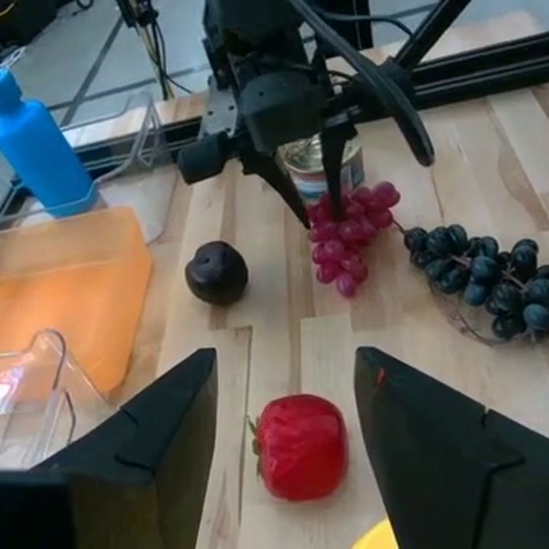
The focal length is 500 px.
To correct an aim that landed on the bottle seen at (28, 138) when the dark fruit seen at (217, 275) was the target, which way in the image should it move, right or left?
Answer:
Right
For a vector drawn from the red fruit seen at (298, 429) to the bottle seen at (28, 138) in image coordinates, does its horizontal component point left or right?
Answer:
Left
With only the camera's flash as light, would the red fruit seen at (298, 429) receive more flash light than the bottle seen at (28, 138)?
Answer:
Yes
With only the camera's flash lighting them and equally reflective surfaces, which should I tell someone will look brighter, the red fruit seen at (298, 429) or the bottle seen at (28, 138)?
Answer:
The red fruit
